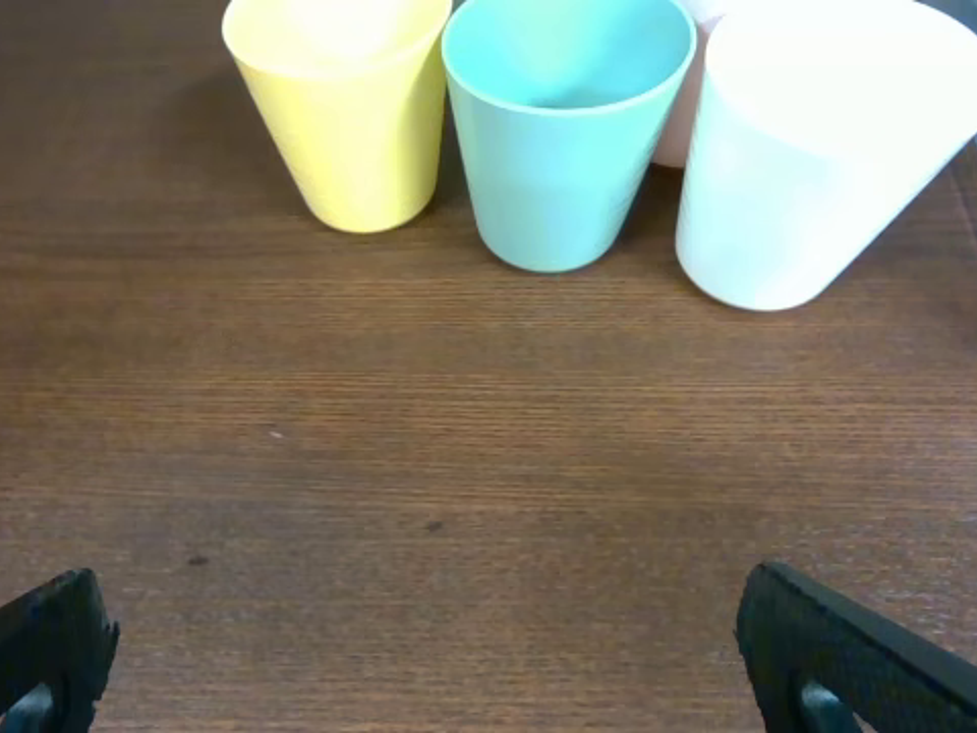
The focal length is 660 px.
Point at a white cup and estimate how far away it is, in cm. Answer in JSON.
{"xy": [851, 88], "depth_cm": 19.4}
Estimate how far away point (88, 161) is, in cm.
32.1
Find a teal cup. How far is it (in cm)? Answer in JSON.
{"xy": [566, 68], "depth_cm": 24.6}
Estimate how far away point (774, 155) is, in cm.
18.0
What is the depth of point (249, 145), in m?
0.32
